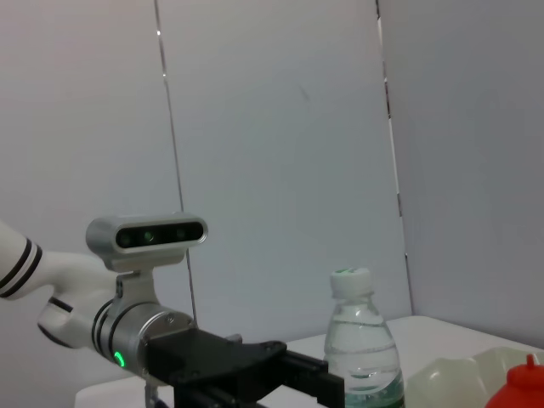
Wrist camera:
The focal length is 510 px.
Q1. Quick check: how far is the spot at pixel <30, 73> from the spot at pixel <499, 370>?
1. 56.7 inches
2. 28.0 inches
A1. 2

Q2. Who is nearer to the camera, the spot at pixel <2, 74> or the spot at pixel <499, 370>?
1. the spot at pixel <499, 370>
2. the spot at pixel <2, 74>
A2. 1

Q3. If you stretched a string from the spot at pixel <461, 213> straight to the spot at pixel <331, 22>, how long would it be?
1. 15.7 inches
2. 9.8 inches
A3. 1

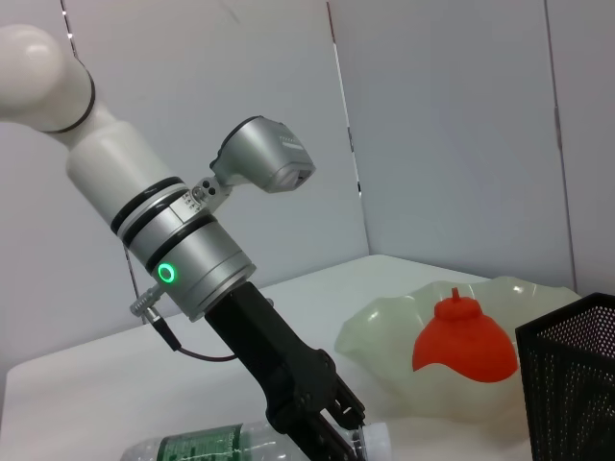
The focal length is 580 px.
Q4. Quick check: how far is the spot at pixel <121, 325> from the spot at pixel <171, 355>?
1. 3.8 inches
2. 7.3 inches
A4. 2

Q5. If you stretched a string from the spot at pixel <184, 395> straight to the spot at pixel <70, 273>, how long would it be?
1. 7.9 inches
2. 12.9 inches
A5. 2

